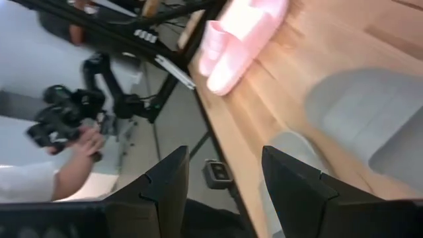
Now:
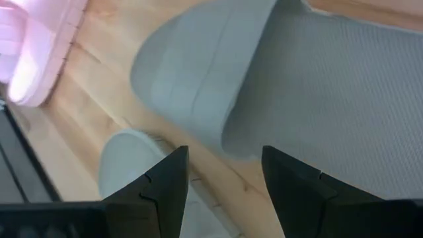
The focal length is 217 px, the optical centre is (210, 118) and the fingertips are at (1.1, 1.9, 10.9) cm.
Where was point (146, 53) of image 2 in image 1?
[323, 91]
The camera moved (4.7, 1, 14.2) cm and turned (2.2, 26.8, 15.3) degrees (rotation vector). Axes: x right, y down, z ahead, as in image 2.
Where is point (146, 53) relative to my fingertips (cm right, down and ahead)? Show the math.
Same point in image 1: (323, 91)
Lens distortion: small
Corrected for the turn = (323, 91) rotated by (-2.2, -26.8, -15.3) degrees = (205, 89)
Disparity in x = 205 − 146 = 59 px
Pixels from centre = 205 − 210 = -5 px
Depth = (focal length × move right − pixels from centre × move ahead) / disparity = (217 × 4.7 − (-5) × 14.2) / 59 = (1019.9 − (-71)) / 59 = 1090.9 / 59 = 18.5 cm
Right of the camera = (x − centre x) × depth / focal length = (146 − 210) × 18.5 / 217 = -5.5 cm
Down from the camera = (y − centre y) × depth / focal length = (53 − 118) × 18.5 / 217 = -5.5 cm
From the fingertips = (right, down, depth) − fingertips = (-5.5, -5.5, 18.5) − (1.1, 1.9, 10.9) = (-6.6, -7.4, 7.6) cm
Between the fingers? no
